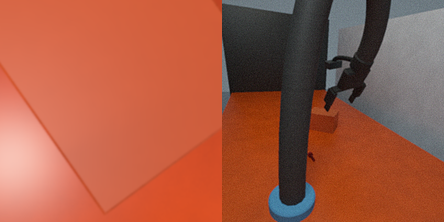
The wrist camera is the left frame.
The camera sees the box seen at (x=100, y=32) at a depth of 173 mm.
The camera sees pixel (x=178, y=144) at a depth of 170 mm.
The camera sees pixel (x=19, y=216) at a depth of 233 mm.
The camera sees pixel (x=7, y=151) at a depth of 237 mm.
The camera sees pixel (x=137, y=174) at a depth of 168 mm.
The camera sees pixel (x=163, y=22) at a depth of 175 mm.
